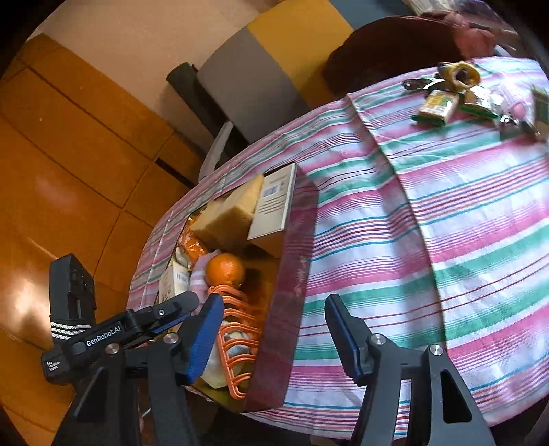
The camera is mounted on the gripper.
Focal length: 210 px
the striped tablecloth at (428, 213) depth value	0.158 metres
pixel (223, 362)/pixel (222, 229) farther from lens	pixel (222, 229)
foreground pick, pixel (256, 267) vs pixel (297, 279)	pixel (297, 279)
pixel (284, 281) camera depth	0.179 metres
